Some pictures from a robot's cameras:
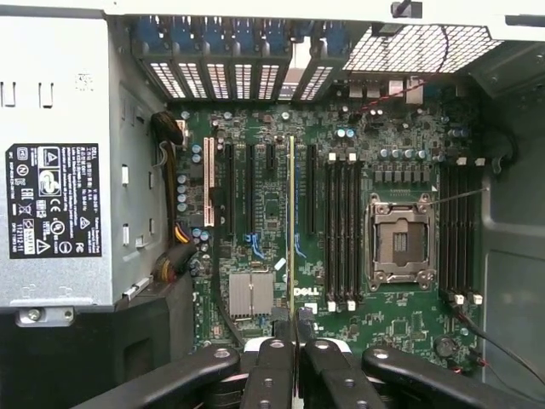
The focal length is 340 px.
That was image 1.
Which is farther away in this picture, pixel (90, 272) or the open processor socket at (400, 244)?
open processor socket at (400, 244)

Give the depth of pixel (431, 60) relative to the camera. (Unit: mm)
286

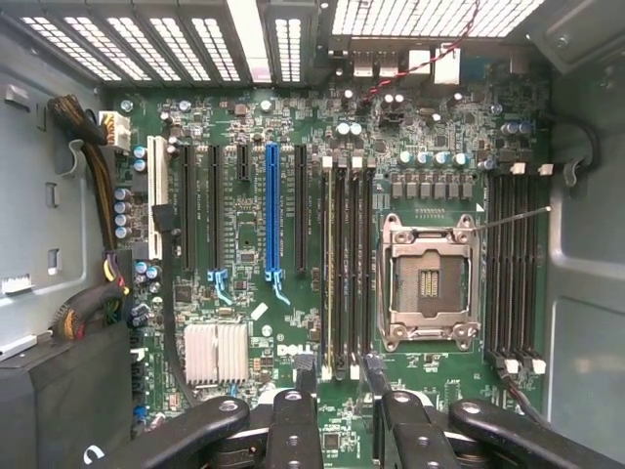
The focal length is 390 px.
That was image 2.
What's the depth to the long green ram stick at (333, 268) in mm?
284

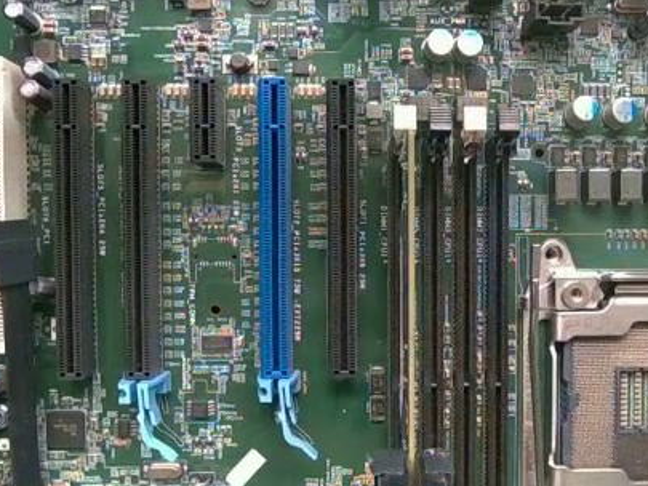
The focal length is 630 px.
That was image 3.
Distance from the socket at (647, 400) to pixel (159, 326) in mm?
157

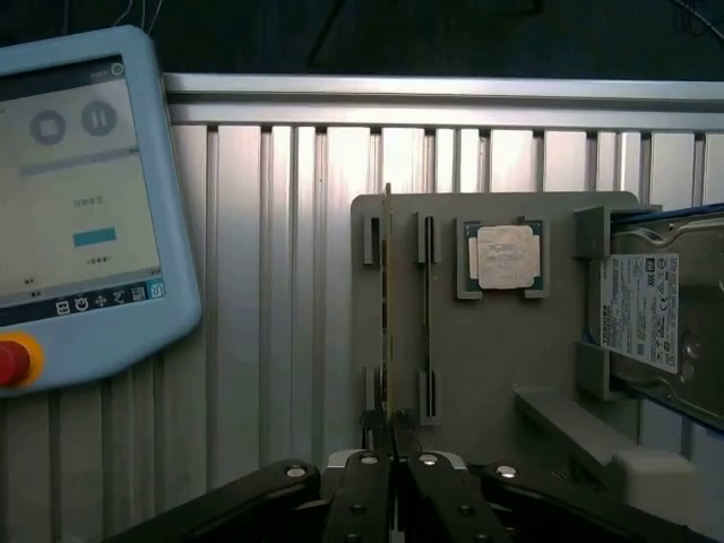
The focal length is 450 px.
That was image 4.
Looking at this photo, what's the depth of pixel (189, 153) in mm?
325

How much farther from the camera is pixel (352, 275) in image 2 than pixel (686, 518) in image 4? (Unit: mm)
97

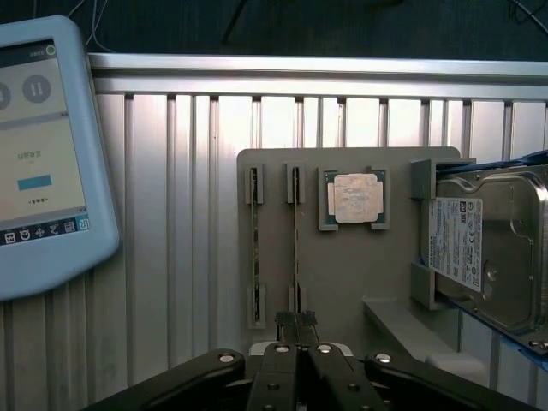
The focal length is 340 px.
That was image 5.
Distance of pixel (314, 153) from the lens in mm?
311

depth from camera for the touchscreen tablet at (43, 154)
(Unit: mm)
285

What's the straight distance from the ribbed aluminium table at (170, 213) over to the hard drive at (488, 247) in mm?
258

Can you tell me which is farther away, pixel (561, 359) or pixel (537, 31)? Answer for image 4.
pixel (537, 31)

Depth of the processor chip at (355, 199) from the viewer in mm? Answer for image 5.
299

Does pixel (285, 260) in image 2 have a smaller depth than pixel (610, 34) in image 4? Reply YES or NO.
YES

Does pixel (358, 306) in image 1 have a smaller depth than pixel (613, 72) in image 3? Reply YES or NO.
NO

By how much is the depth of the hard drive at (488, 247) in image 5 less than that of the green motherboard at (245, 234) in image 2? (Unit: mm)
73

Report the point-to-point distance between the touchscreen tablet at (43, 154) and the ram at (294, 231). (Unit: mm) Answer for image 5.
228

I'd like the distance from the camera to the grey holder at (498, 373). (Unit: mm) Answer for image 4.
323

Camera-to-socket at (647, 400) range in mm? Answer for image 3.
194

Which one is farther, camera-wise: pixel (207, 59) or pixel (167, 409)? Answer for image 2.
pixel (167, 409)

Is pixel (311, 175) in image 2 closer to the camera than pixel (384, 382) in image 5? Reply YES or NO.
NO

